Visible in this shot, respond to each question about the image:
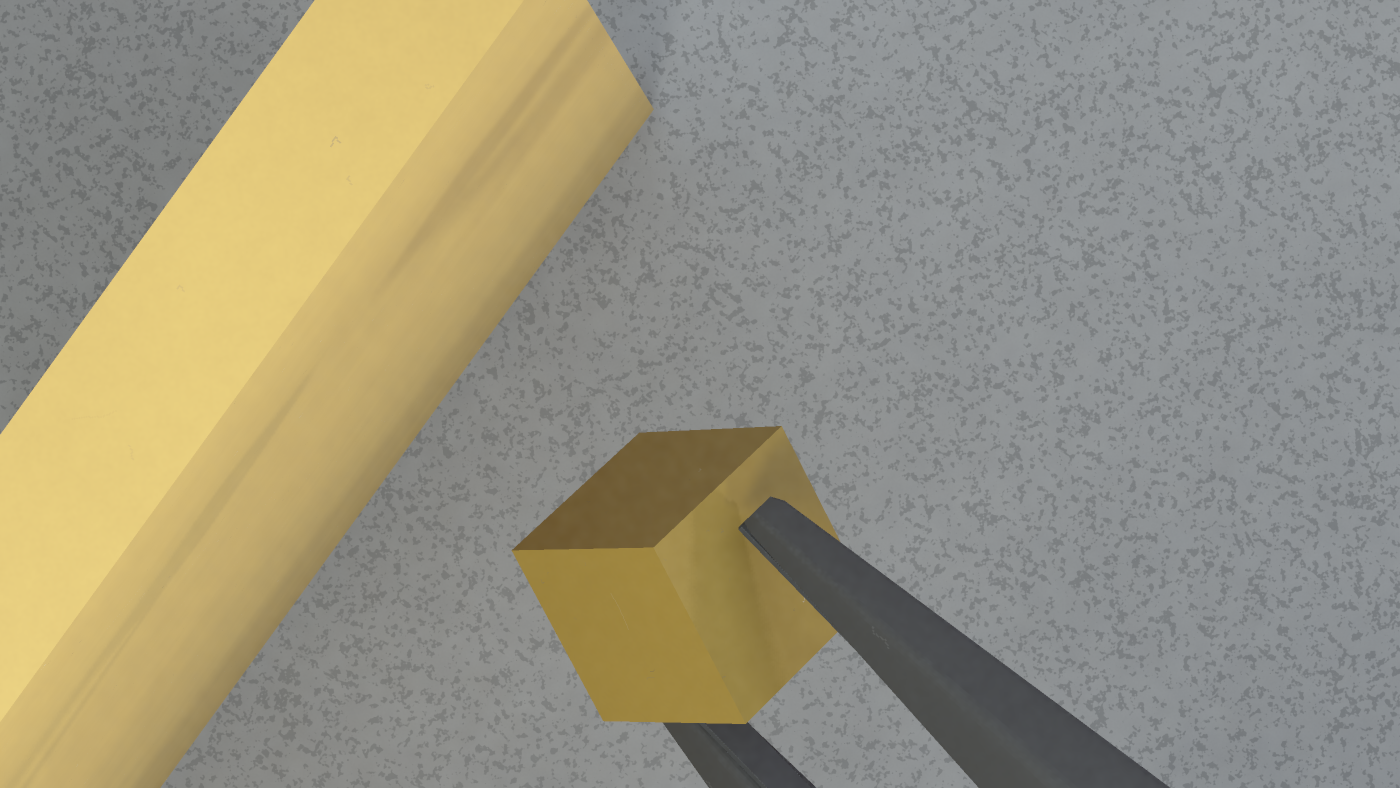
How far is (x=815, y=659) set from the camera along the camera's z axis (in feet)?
5.48

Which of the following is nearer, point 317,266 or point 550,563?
point 317,266

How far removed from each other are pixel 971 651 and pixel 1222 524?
102.1cm

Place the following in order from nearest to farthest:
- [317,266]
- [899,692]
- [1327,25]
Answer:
1. [317,266]
2. [899,692]
3. [1327,25]

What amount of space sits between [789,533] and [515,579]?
1012 mm

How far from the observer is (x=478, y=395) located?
1667 mm

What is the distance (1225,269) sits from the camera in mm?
1665

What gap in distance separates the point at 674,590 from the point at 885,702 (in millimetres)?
1015

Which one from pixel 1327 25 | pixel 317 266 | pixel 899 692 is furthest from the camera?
pixel 1327 25

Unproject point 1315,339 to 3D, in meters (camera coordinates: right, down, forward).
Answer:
(0.213, -0.019, 1.666)

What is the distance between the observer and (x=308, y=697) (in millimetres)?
1671

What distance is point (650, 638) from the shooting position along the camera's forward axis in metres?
0.67

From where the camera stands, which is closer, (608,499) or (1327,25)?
(608,499)

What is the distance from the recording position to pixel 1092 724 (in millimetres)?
1671

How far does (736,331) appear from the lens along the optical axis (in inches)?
65.58

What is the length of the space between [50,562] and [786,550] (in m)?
0.13

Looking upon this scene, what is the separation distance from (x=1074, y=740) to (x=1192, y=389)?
3.351ft

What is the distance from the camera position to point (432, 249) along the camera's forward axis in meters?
0.79

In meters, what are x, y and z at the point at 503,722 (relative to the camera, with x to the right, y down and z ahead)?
(-0.068, 0.114, 1.672)

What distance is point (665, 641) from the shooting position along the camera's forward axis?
0.67m

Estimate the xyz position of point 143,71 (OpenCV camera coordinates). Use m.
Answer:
(-0.192, -0.111, 1.662)

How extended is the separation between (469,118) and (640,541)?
0.222ft
